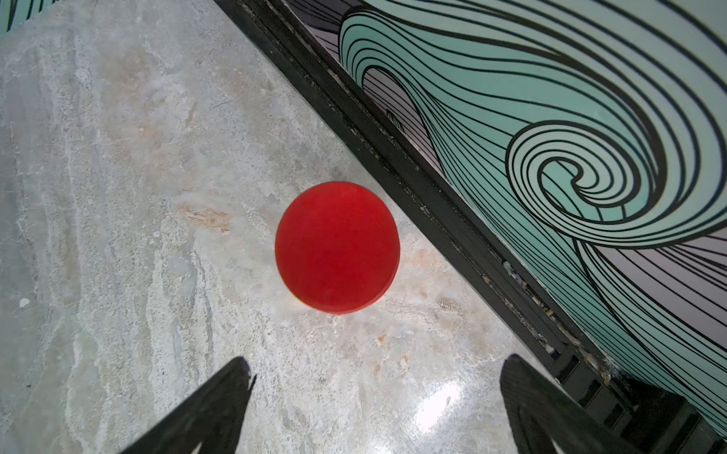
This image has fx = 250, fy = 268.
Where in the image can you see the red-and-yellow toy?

The camera can't see the red-and-yellow toy from here.

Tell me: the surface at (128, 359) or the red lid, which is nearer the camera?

It's the red lid.

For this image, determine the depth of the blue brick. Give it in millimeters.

I can't find the blue brick in this picture.

